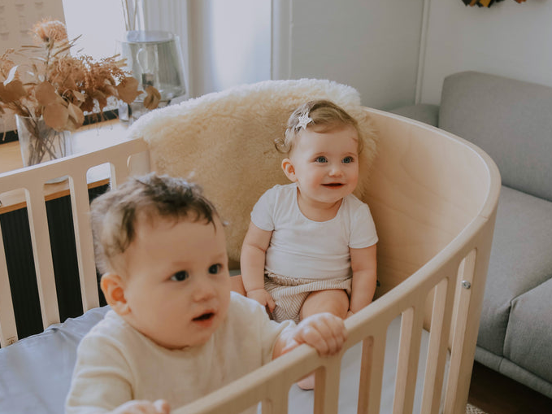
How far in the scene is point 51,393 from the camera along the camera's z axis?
1.14 metres

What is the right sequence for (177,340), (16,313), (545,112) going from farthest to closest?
(545,112) > (16,313) > (177,340)

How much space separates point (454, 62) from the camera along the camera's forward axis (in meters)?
2.53

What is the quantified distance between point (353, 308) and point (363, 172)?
0.30 m

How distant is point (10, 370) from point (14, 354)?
4cm

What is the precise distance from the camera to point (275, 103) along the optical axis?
4.75 ft

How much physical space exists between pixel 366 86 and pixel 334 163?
1174 millimetres

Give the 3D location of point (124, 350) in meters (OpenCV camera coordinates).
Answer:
(-0.19, 0.18, 0.83)

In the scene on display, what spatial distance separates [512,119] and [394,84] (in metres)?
0.56

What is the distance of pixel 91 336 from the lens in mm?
848

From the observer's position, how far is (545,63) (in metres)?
2.28

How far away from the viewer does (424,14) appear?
2.54m

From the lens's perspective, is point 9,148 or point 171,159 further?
point 9,148

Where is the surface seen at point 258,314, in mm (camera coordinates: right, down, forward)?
(-26, 157, 980)

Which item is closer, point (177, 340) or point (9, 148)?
point (177, 340)

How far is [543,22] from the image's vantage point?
2248 millimetres

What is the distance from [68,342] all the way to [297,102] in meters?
0.67

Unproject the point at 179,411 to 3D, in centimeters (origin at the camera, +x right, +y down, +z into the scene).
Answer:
(-9, 19, 61)

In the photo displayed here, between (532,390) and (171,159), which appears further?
(532,390)

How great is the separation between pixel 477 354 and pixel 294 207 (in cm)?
69

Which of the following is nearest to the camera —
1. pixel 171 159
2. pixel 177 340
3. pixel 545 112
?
pixel 177 340

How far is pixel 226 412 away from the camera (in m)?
0.63

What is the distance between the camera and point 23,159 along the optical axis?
159cm
